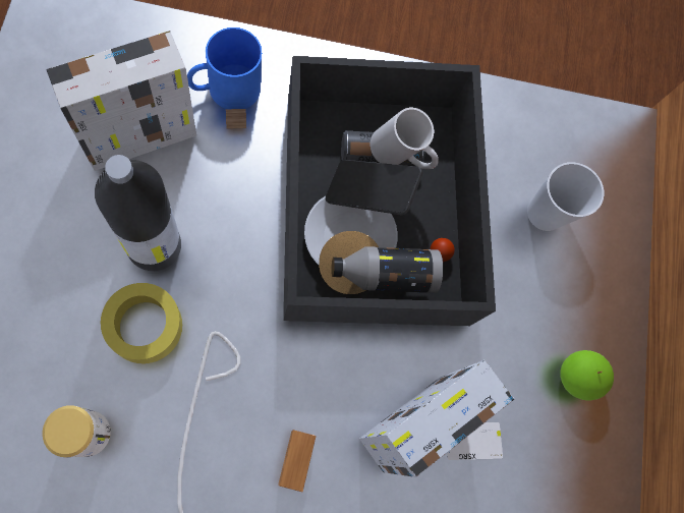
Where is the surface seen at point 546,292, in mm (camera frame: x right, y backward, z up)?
(334, -1142, -59)

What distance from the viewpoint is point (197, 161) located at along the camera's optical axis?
1126 mm

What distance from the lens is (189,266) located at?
3.528ft

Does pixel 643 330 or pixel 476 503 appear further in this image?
pixel 643 330

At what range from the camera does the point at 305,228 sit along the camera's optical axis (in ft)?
3.582

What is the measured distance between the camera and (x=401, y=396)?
1063 mm

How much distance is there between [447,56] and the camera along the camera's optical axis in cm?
216.0

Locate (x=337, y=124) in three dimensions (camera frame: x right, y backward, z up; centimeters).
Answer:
(-0.8, -117.5, 22.7)

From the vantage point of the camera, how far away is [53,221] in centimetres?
106.6

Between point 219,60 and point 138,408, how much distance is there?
1.928ft

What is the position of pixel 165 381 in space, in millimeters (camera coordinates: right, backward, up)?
(-268, -1021, -190)

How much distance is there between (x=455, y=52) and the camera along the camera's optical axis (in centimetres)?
216.8

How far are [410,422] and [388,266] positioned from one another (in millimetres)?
251

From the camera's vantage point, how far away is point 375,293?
110.0 cm

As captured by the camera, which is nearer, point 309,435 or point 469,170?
point 309,435

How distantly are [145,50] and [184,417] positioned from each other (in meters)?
0.536

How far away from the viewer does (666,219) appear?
1162 millimetres

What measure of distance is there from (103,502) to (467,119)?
80.9cm

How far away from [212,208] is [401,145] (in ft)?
1.065

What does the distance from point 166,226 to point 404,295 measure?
1.311 feet
